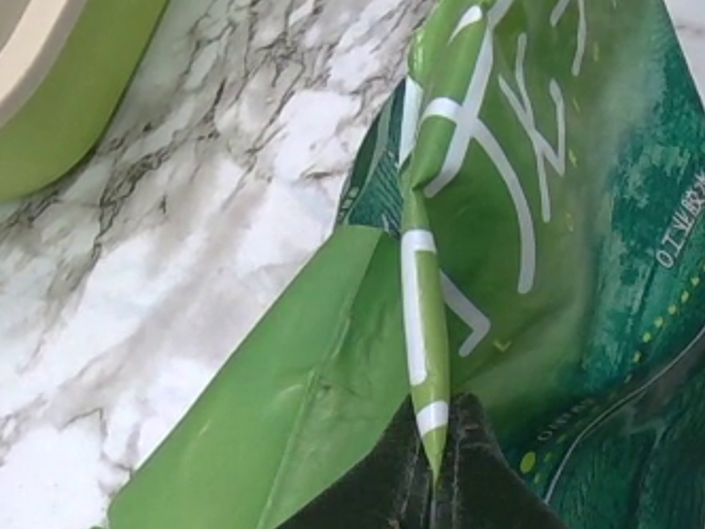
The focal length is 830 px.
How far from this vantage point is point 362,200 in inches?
7.98

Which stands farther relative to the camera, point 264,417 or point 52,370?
point 52,370

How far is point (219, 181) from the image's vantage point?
13.65 inches

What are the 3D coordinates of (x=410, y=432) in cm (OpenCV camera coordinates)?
(0.9, 2.5, 12.2)

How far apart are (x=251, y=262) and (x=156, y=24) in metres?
0.116

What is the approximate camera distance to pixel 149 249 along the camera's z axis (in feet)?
1.129

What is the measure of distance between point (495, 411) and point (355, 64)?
0.231 m

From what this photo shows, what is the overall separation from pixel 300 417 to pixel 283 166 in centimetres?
19.2

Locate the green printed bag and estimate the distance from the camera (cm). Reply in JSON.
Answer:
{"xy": [580, 234], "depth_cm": 15.3}

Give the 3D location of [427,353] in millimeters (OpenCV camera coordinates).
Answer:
(10, 12, 109)

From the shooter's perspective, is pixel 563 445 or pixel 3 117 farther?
pixel 3 117

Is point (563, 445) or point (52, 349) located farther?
point (52, 349)

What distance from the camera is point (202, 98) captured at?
1.186ft

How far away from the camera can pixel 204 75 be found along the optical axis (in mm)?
365

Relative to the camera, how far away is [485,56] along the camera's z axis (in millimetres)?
126

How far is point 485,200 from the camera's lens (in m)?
0.125

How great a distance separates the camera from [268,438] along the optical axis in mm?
162

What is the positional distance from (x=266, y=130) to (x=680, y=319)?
0.220m
